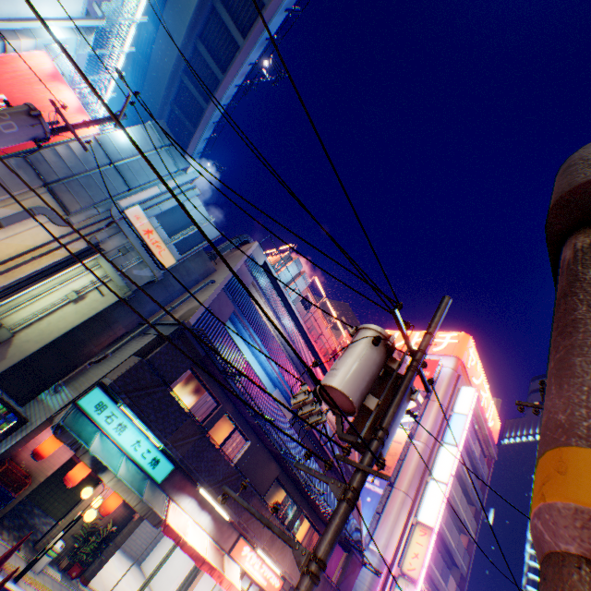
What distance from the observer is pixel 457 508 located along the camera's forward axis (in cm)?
2825

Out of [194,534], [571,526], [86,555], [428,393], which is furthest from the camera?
[428,393]

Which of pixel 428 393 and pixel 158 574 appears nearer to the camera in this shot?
pixel 158 574

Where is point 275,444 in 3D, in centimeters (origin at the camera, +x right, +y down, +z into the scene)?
(-90, 680, 1347)

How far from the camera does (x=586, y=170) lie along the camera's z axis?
3.18 metres

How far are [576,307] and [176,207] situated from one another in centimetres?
1490

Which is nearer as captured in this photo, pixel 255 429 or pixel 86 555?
pixel 86 555

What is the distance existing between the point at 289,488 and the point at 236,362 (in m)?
7.92

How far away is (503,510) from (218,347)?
80.0m

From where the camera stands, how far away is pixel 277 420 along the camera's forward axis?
570 inches

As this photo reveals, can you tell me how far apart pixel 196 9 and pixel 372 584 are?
40.8 metres

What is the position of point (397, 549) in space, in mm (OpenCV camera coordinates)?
(7176, 17891, 20781)

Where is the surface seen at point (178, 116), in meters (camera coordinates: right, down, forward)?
(-11.67, -17.86, 29.53)

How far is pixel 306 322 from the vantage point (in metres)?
25.3

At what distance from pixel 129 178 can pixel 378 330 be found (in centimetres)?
1221

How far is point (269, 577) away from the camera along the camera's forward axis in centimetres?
1398

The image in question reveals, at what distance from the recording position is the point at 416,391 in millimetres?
6141

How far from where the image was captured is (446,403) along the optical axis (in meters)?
28.6

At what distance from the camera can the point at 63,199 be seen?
35.6 ft

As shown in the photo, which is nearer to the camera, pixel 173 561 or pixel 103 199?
pixel 103 199

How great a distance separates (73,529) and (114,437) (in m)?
3.18

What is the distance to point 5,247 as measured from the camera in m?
10.0

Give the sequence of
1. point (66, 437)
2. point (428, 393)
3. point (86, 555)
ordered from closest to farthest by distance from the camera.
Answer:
point (66, 437), point (86, 555), point (428, 393)
